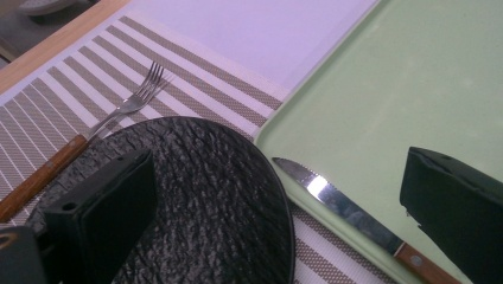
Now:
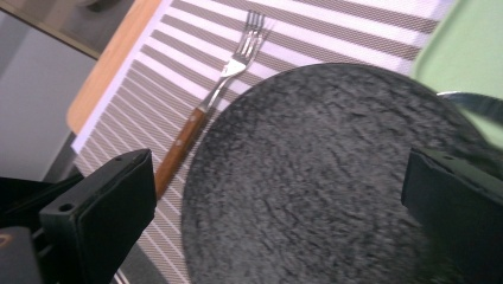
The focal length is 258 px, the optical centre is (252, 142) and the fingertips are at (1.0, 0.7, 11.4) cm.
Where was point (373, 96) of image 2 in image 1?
[223, 150]
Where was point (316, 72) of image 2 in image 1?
[188, 123]
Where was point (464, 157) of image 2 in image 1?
[271, 209]
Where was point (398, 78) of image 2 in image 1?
[242, 140]
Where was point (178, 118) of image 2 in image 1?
[60, 140]
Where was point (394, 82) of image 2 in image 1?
[239, 142]
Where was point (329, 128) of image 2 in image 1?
[186, 171]
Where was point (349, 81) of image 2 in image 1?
[210, 135]
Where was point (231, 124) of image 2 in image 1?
[104, 154]
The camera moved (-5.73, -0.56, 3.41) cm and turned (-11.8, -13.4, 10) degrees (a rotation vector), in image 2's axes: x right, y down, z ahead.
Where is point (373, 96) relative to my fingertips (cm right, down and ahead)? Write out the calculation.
Match in image 1: (223, 150)
Lens distortion: small
Corrected for the turn = (223, 150) rotated by (11.8, 13.4, -10) degrees = (281, 96)
Parallax in x = 281 - 373 = -92 px
Pixels from centre = 281 - 252 = 29 px
Depth = (focal length * move right - pixels from centre * move ahead) / parallax = (258 * (-5.73) - 29 * 3.41) / (-92) = (-1478.34 - 98.89) / (-92) = -1577.23 / (-92) = 17.1 cm
Right of the camera = (x - centre x) * depth / focal length = (373 - 252) * 17.1 / 258 = 8.0 cm
Down from the camera = (y - centre y) * depth / focal length = (96 - 142) * 17.1 / 258 = -3.0 cm
Offset = (right, down, depth) - fingertips = (8.0, -3.0, 17.1) - (1.0, 0.7, 11.4) = (7.0, -3.7, 5.7) cm
Between the fingers? no
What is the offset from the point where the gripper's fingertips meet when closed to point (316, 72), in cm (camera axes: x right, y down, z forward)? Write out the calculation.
Match in image 1: (188, 123)
Lens distortion: small
Corrected for the turn = (188, 123) rotated by (11.8, 13.4, -10) degrees = (241, 76)
Parallax in x = 241 - 316 = -75 px
Pixels from centre = 241 - 252 = -11 px
Depth = (focal length * move right - pixels from centre * move ahead) / parallax = (258 * (-5.73) - (-11) * 3.41) / (-75) = (-1478.34 - (-37.51)) / (-75) = -1440.83 / (-75) = 19.2 cm
Right of the camera = (x - centre x) * depth / focal length = (316 - 252) * 19.2 / 258 = 4.8 cm
Down from the camera = (y - centre y) * depth / focal length = (72 - 142) * 19.2 / 258 = -5.2 cm
Offset = (right, down, depth) - fingertips = (4.8, -5.2, 19.2) - (1.0, 0.7, 11.4) = (3.8, -5.9, 7.8) cm
Between the fingers? no
